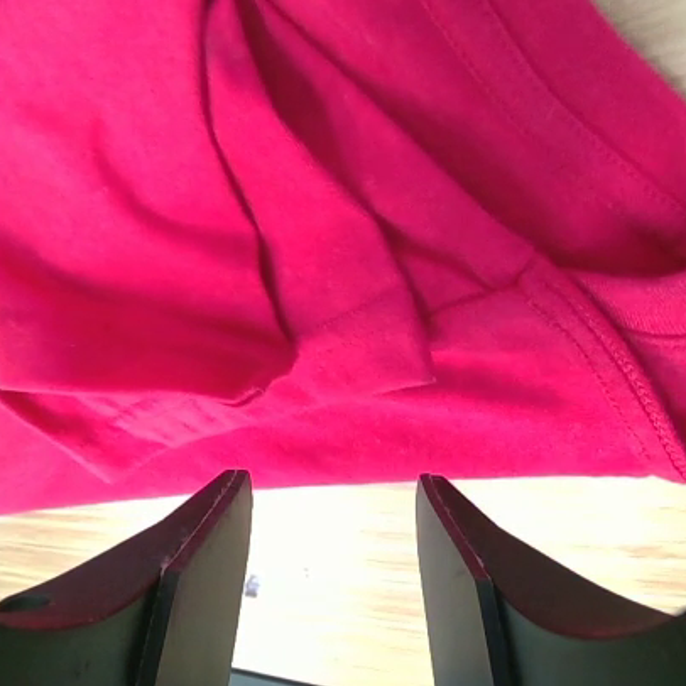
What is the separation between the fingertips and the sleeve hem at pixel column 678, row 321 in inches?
3.1 in.
